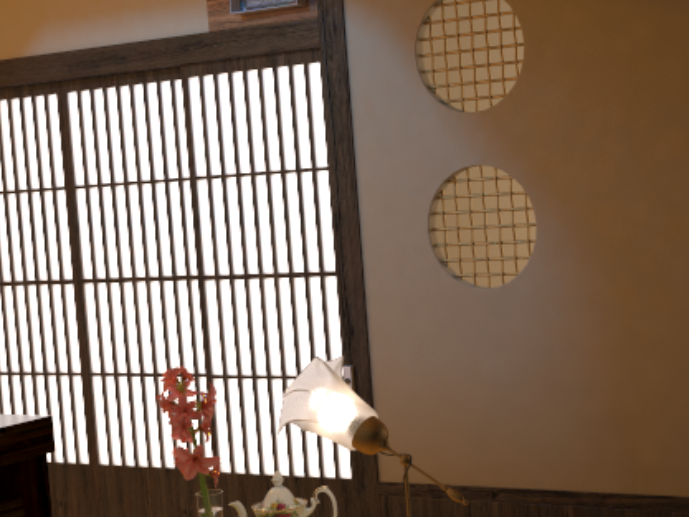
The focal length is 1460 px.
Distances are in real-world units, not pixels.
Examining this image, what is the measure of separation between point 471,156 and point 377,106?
1.35ft

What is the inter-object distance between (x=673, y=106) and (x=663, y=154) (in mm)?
154

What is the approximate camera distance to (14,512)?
3790 mm

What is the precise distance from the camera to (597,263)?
4702 millimetres

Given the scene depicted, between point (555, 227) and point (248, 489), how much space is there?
5.50 feet

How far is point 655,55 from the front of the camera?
453 cm

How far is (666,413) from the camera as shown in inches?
181

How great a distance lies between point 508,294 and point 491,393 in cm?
35

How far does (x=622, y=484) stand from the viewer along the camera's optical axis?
15.5 feet

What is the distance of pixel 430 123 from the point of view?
502cm

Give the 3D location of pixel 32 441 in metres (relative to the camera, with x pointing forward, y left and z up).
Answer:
(3.82, 0.78, -0.46)

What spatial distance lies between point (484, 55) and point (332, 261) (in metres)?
1.47

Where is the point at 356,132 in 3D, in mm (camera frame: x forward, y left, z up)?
(5200, -44, 443)

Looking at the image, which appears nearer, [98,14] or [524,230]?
[98,14]

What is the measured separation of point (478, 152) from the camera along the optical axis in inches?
194

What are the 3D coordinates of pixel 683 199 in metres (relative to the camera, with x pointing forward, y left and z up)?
(4.51, -1.06, 0.19)

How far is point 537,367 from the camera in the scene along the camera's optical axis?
486 cm

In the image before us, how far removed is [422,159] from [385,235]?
1.01 feet

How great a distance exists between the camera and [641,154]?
4.58 metres
